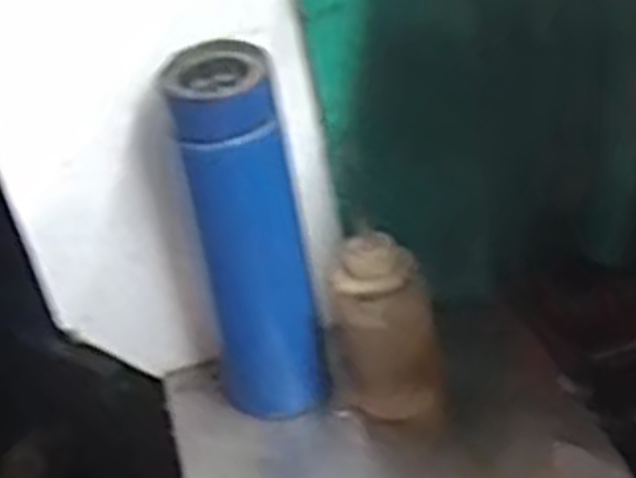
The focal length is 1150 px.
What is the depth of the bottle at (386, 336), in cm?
66.5
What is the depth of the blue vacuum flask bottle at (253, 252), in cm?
66.6
